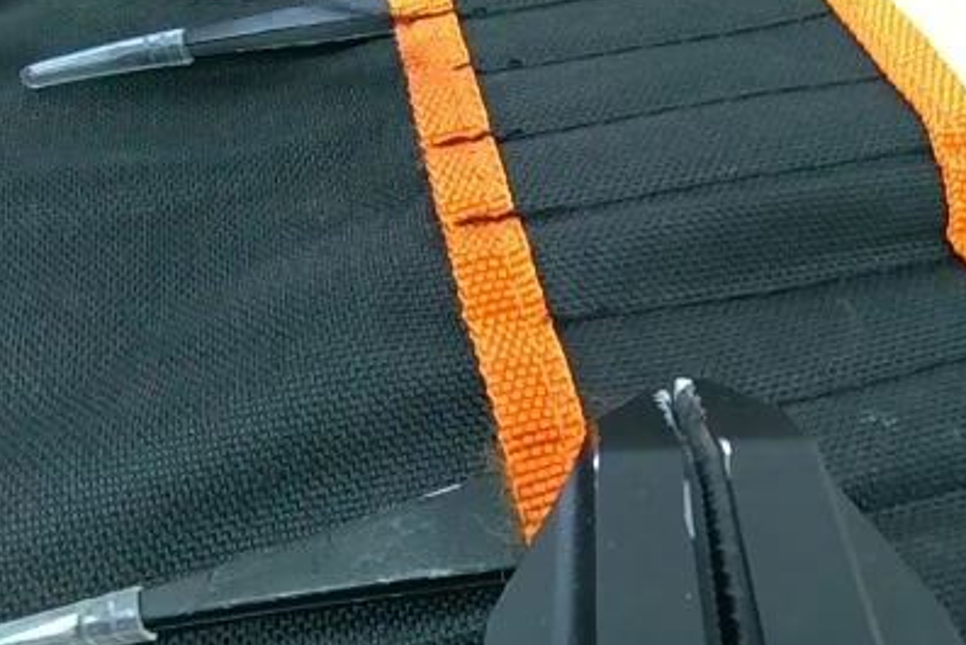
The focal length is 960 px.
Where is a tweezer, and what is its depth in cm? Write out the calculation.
Location: (349, 18)
Opposite edges: (24, 73), (389, 12)
Size in the image = sqrt((389 - 24)^2 + (73 - 12)^2) = 370 px
Physical size ≈ 5.7 cm
Distance = focal length * physical size / size in the image = 960 * 5.7 / 370 = 14.8 cm
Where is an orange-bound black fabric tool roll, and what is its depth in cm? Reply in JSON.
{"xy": [142, 327], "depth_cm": 11.8}
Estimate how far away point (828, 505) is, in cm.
7.3
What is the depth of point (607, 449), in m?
0.081
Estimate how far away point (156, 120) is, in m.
0.143
